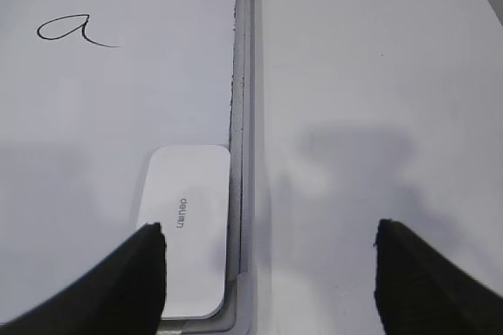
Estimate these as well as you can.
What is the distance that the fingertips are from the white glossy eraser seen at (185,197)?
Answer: around 19.6 cm
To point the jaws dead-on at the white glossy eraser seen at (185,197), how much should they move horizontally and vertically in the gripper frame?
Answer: 5.7 cm left / 7.9 cm down
